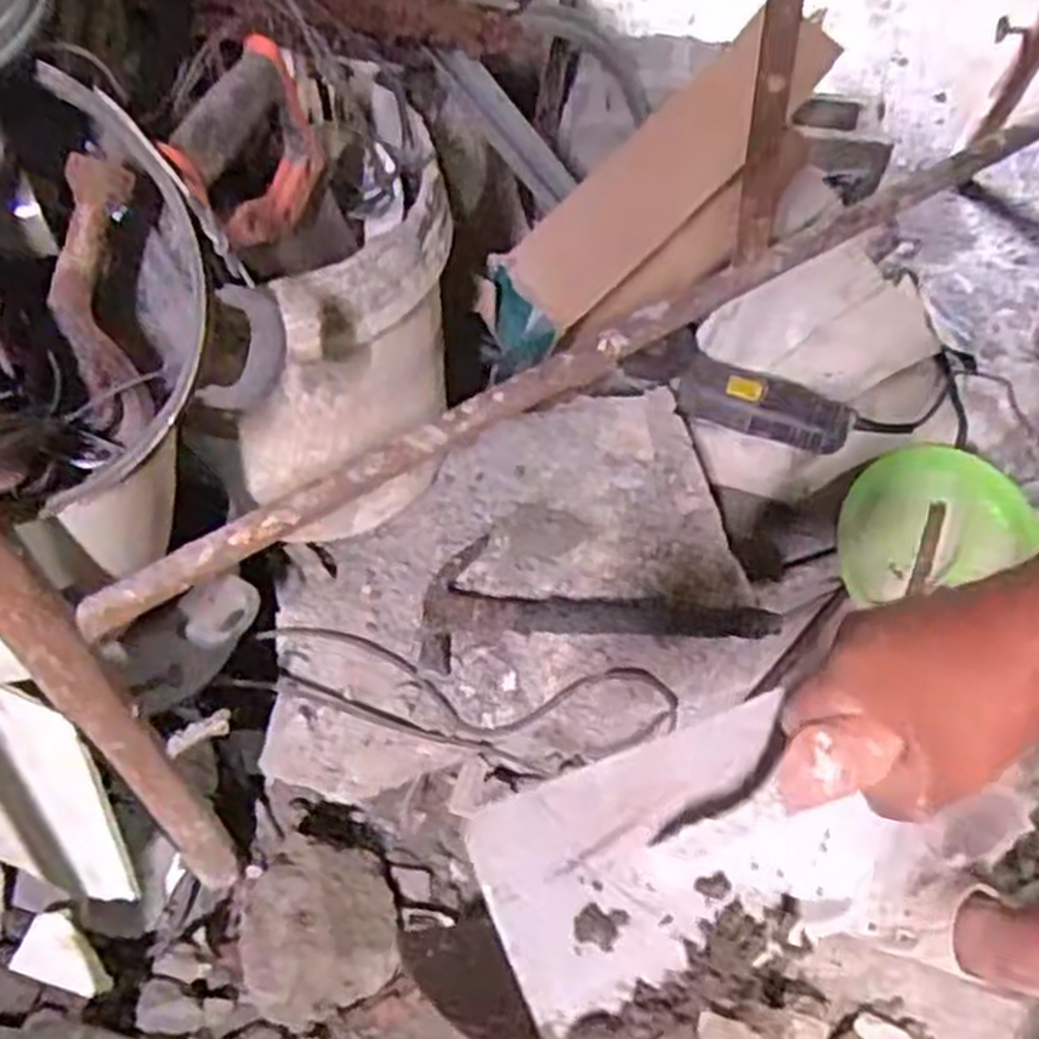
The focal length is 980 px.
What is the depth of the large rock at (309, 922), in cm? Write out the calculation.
Opposite edges: (300, 836), (300, 1032)
True span: about 16.9 cm
Span in the image = 1032 - 836 = 196 px
Depth = focal length * true span / span in the image = 980 * 16.9 / 196 = 84.5 cm
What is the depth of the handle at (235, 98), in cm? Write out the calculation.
Opposite edges: (203, 95), (301, 220)
True span: about 10.2 cm
Span in the image = sqrt((301 - 203)^2 + (220 - 95)^2) = 159 px
Depth = focal length * true span / span in the image = 980 * 10.2 / 159 = 62.9 cm
